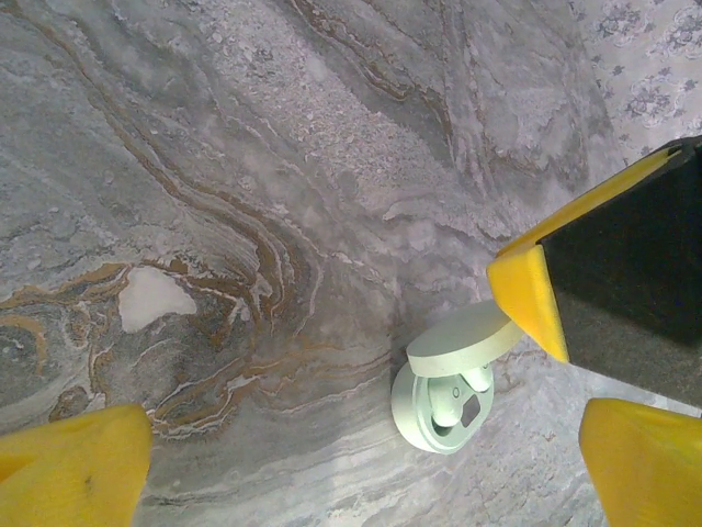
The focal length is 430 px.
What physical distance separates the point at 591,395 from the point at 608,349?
0.238 metres

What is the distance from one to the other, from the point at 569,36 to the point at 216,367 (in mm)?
553

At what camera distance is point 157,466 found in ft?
0.378

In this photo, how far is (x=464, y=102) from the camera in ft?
0.926

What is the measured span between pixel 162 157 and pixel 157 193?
13 millimetres

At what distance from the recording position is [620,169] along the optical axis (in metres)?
0.510

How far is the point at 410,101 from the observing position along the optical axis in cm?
24.0

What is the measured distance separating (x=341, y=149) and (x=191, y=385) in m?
0.117

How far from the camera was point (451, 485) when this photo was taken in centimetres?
19.0

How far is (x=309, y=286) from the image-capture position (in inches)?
6.44

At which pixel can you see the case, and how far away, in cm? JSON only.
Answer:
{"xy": [428, 423], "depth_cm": 16.4}

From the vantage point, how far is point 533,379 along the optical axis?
26.0 cm

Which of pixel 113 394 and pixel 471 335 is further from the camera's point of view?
pixel 471 335

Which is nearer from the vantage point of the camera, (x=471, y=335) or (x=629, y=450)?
(x=629, y=450)

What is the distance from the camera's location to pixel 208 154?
0.148m

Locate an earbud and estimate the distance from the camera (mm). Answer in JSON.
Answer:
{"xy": [449, 397], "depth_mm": 167}

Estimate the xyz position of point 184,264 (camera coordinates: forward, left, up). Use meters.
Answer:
(0.134, 0.053, 0.000)

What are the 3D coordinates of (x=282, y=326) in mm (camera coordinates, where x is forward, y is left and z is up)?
(152, 26, -22)

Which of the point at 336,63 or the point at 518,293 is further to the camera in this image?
the point at 336,63
